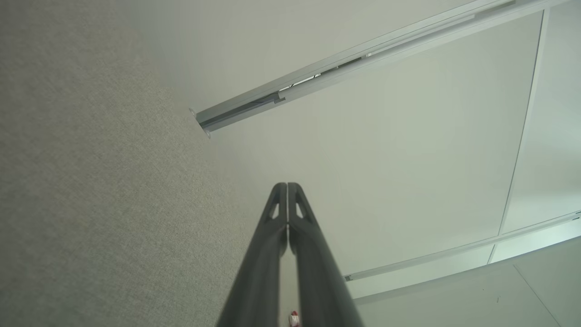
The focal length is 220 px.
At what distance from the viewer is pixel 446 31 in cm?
57.1

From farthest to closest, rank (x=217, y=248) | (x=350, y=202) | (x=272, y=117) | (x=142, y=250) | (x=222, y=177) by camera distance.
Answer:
1. (x=350, y=202)
2. (x=272, y=117)
3. (x=222, y=177)
4. (x=217, y=248)
5. (x=142, y=250)

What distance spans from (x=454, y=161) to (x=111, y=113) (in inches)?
37.90

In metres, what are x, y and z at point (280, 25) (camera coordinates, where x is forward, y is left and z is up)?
(0.547, 0.026, 0.367)

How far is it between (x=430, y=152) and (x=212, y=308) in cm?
81.2

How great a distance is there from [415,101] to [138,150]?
0.73m

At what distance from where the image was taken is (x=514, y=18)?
55.6 cm

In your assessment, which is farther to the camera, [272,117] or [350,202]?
[350,202]

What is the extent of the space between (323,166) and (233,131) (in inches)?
12.91

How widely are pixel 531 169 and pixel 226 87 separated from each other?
1.16 m

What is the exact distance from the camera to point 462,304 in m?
1.01

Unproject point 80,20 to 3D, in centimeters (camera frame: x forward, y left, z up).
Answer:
(20.0, 20.2, 14.7)

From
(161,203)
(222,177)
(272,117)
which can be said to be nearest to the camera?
(161,203)

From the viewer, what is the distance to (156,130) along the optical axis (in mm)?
257

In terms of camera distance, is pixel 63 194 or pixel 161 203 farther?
pixel 161 203

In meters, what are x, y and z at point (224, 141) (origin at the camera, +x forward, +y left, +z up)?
(0.732, 0.218, 0.103)

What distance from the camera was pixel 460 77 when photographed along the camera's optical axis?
0.64m

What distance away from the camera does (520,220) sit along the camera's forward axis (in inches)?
38.42

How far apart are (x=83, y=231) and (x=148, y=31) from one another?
59.1cm

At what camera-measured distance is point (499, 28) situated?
573mm

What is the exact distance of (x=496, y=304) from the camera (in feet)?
3.15

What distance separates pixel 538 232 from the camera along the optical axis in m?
1.02

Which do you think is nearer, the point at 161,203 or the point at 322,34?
the point at 161,203
